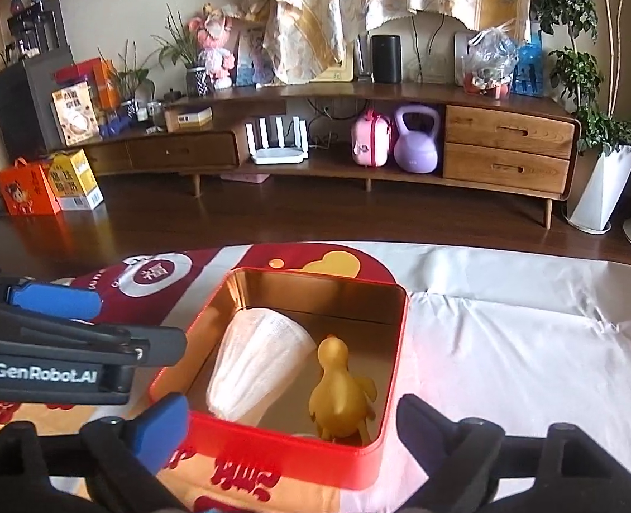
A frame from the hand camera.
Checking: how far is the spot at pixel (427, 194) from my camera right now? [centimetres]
177.6 centimetres from the camera.
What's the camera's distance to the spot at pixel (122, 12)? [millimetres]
About 1772 millimetres.
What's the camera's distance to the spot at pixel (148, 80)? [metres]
About 1.967 metres from the camera.
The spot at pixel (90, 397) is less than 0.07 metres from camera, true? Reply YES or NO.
NO.
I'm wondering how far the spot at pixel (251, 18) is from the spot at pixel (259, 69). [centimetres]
Roughly 25.3 centimetres in a straight line.
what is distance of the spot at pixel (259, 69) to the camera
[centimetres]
Around 177.4 centimetres.
